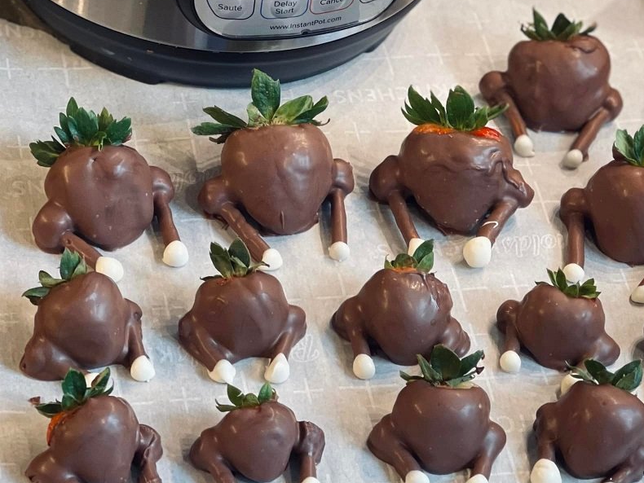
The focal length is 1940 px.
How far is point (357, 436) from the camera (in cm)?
77.0
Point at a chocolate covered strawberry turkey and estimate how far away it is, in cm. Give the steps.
Location: (275, 172)
Edges: (252, 73), (336, 260)
Span in pixels = √((336 − 252)² + (260 − 73)²) = 205 px
Actual span ≈ 8.7 cm
Distance from the camera = focal length × actual span / span in pixels = 1940 × 8.7 / 205 = 82.3 cm
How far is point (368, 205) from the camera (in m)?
0.85
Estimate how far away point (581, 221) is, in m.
0.85
